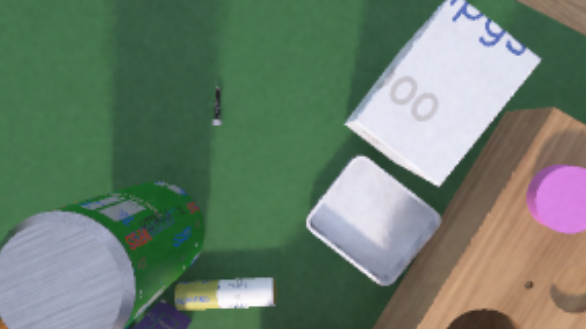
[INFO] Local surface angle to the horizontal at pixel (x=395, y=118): 0 degrees
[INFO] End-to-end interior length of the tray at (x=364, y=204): 6.5 centimeters
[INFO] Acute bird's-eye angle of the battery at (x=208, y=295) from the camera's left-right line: 4 degrees
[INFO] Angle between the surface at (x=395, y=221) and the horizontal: 0 degrees
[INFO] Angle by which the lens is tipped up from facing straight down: 6 degrees
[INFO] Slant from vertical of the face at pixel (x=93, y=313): 90 degrees
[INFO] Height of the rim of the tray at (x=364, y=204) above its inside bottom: 1.3 centimeters
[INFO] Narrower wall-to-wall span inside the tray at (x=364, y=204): 5.5 centimeters
